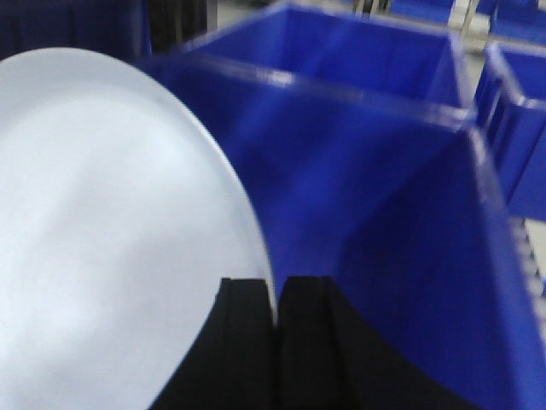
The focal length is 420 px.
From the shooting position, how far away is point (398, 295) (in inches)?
16.57

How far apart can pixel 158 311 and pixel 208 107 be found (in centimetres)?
33.7

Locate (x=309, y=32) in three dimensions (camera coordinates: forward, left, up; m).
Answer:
(0.824, -0.071, 0.308)

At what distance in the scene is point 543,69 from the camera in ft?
2.335

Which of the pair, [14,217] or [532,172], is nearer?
[14,217]

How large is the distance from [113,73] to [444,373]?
245 millimetres

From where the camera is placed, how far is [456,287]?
281 millimetres

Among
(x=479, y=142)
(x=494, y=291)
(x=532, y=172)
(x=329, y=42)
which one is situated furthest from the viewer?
(x=329, y=42)

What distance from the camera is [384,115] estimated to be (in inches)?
16.19

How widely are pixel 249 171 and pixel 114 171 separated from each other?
334 mm

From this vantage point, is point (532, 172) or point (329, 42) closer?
point (532, 172)

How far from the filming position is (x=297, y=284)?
109mm

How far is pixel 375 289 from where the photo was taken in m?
0.426

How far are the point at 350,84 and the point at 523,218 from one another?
405 mm

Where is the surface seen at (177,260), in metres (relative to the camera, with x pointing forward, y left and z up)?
(0.145, 0.032, -0.024)

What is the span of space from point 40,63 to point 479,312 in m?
0.239

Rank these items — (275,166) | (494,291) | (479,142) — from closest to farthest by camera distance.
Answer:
(494,291)
(479,142)
(275,166)

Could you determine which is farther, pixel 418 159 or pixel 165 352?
pixel 418 159

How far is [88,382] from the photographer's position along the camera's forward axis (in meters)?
0.160

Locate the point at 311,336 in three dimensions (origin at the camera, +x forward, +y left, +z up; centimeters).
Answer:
(8.8, -0.8, -3.0)

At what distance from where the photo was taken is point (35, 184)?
160mm

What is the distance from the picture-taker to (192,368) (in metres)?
0.076

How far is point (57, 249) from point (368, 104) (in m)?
0.323
